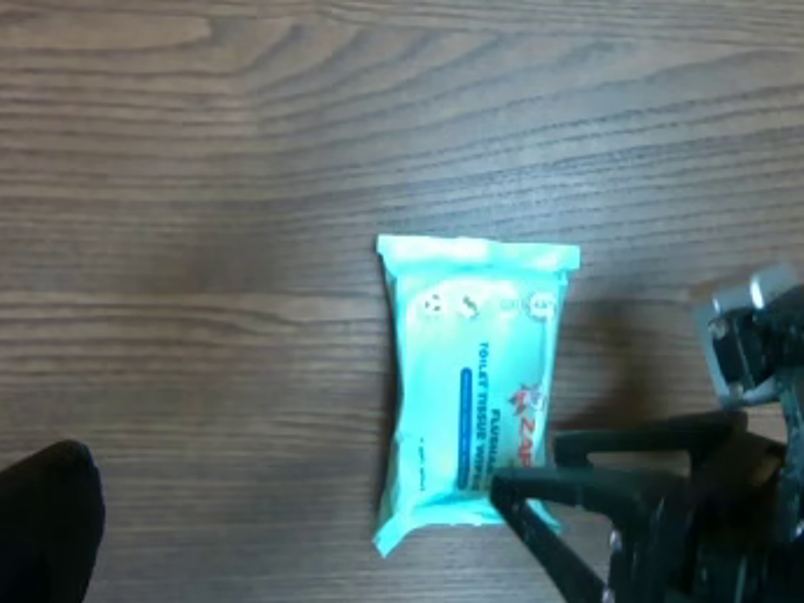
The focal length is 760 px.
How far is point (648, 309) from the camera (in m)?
0.355
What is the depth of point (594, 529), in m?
0.329
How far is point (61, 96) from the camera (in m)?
0.324
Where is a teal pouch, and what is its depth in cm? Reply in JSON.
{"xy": [473, 288], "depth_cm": 32.6}
